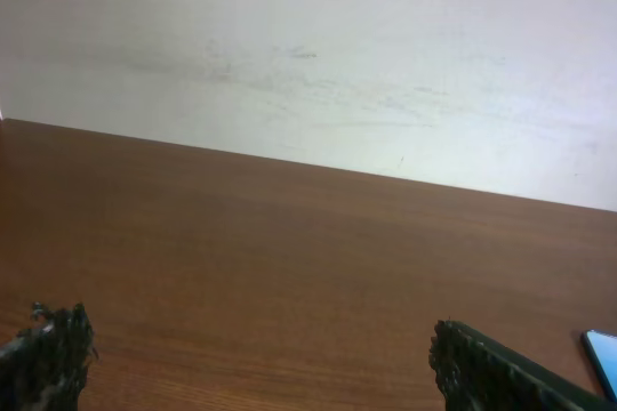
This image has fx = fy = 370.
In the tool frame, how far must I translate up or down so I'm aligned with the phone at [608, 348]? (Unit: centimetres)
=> Go 18.5 cm down.
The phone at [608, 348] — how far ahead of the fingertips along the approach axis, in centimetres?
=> 16.8 cm forward.
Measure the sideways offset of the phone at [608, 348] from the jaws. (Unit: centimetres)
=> I'd say 30.3 cm to the right.
